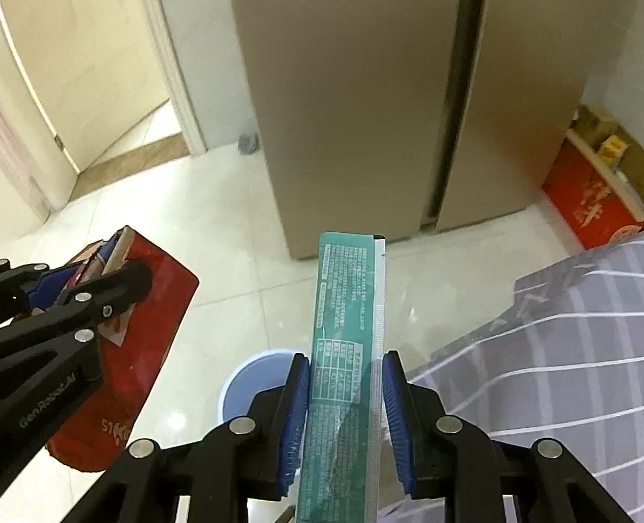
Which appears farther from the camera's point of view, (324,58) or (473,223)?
(473,223)

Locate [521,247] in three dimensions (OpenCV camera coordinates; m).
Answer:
(0.682, -0.056, 1.010)

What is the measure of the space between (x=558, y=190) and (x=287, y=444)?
1.371 m

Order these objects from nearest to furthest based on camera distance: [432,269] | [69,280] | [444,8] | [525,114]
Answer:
[69,280] → [444,8] → [525,114] → [432,269]

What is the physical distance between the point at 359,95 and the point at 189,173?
0.995 metres

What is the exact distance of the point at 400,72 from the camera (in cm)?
57.8

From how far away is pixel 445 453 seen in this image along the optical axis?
0.066 m

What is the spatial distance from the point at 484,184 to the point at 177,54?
1.207m

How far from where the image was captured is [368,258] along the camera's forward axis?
14.8 centimetres

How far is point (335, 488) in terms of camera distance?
9.5 centimetres

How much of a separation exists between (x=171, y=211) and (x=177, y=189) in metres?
0.129

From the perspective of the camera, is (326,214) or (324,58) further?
(326,214)

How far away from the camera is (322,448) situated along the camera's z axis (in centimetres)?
10.3

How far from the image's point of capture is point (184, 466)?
6.5 centimetres

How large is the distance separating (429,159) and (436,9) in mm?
394

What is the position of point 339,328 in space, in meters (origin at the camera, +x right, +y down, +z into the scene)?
(0.007, 0.026, 0.129)

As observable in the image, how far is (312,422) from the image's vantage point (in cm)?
10.8

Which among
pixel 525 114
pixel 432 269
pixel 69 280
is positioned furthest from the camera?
pixel 432 269

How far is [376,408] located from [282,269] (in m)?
0.936

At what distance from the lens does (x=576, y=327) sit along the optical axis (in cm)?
15.1

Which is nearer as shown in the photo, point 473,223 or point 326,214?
point 326,214

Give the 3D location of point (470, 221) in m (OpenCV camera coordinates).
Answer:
(0.494, -0.140, 1.042)

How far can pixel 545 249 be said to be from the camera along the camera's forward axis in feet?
3.273
